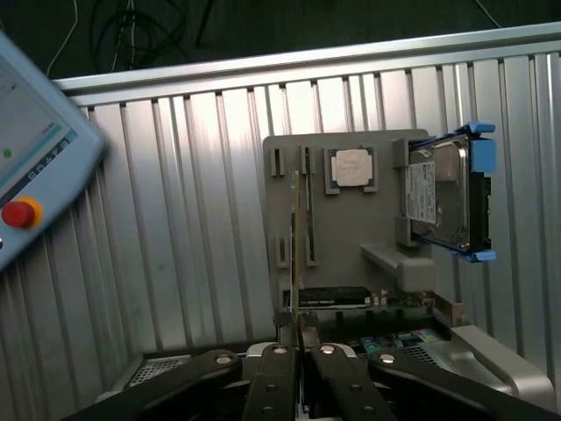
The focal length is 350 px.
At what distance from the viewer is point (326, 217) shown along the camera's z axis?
432mm

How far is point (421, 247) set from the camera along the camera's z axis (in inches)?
17.30

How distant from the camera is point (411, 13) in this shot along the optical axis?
1.262m

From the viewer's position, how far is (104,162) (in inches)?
16.97

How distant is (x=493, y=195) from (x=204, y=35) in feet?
3.748

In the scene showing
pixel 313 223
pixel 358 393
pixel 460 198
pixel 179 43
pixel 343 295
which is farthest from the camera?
pixel 179 43

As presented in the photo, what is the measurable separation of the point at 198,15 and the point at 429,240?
1.221m

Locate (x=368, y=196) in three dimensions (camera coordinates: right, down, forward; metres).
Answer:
(0.111, -0.024, 0.431)

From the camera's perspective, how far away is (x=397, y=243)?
1.423ft

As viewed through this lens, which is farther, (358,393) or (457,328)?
(457,328)

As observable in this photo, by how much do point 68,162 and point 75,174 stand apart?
0.60 inches

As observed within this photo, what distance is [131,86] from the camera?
0.428 meters

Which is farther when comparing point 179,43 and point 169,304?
point 179,43

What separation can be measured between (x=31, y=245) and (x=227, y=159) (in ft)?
0.895

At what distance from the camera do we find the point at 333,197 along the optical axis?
43.0 cm

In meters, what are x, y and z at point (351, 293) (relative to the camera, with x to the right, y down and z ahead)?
(0.079, 0.086, 0.380)

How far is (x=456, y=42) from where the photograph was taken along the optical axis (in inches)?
17.01
